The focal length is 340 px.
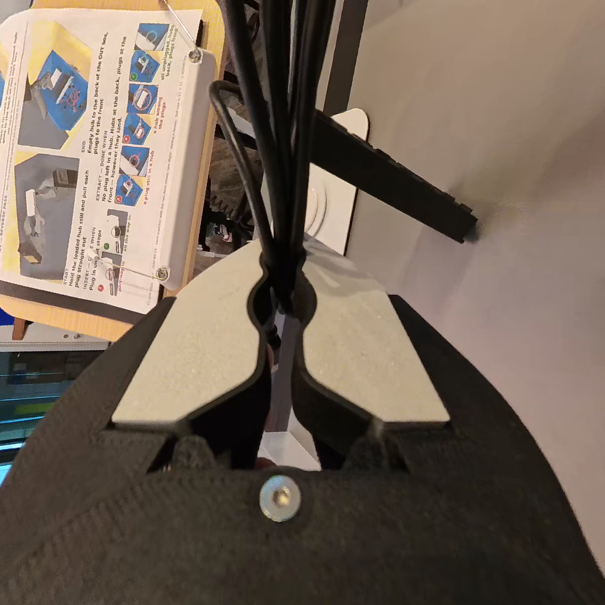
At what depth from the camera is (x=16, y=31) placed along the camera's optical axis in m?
0.306

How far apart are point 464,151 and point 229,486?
285 millimetres

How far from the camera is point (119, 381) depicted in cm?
7.0

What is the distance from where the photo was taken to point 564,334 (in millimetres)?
209

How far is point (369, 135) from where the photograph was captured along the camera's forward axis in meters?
0.337

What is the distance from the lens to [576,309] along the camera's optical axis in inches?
8.06

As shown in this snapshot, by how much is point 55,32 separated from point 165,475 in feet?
1.449

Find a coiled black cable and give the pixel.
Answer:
(285, 81)

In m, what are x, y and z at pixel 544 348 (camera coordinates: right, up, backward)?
(0.145, -0.025, -0.217)

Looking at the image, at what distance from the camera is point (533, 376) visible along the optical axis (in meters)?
0.223

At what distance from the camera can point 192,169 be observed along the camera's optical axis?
0.279 m

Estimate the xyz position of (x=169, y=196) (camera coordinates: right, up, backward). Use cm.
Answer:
(-11.6, 9.3, -27.4)

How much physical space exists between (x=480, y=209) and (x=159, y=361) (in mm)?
250

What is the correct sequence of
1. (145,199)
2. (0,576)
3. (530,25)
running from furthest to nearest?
(145,199), (530,25), (0,576)

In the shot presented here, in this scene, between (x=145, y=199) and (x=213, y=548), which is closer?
(x=213, y=548)

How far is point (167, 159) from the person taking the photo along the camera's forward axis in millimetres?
285

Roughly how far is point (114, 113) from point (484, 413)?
368 millimetres

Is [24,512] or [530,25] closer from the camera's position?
[24,512]
